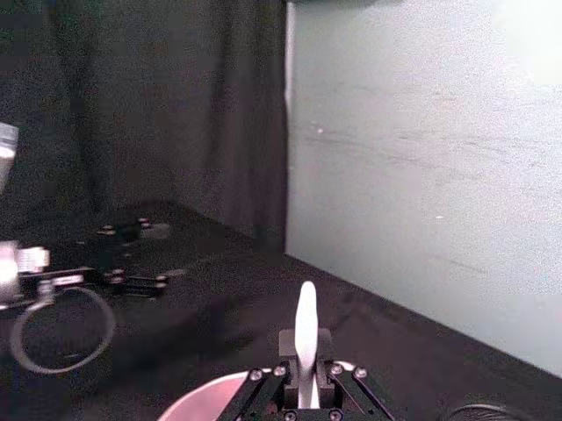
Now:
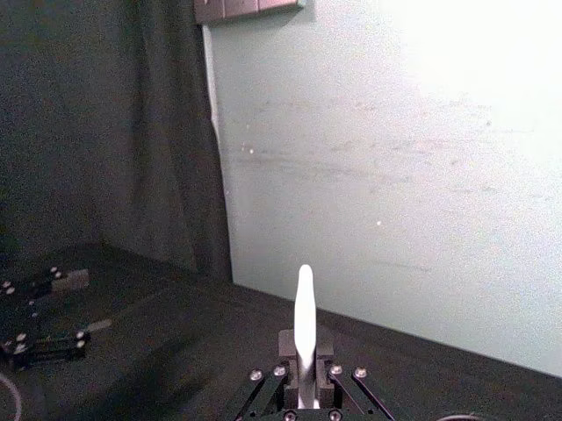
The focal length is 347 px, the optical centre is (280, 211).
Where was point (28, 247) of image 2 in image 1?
[115, 197]
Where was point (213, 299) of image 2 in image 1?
[269, 265]
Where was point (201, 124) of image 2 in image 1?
[275, 99]
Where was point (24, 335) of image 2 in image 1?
[119, 270]
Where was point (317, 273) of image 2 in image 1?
[369, 257]
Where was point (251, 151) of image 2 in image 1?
[320, 130]
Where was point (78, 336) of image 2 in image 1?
[159, 278]
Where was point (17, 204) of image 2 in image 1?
[110, 158]
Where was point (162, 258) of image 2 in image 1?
[225, 221]
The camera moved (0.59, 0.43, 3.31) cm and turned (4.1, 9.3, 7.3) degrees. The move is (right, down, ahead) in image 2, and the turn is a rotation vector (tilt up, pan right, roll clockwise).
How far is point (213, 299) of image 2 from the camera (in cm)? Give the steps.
In image 1: (269, 265)
Lens distortion: small
Without the rotation = (269, 265) rotated by (-4.1, -9.3, -7.3) degrees = (220, 297)
Disparity in x = 220 − 213 = 7 px, too small to triangulate
Depth ≈ 54.2 cm
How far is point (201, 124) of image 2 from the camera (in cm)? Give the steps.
In image 1: (275, 99)
Lens distortion: small
Without the rotation = (275, 99) rotated by (-4.1, -9.3, -7.3) degrees = (206, 129)
Disparity in x = 206 − 201 = 5 px, too small to triangulate
Depth ≈ 84.4 cm
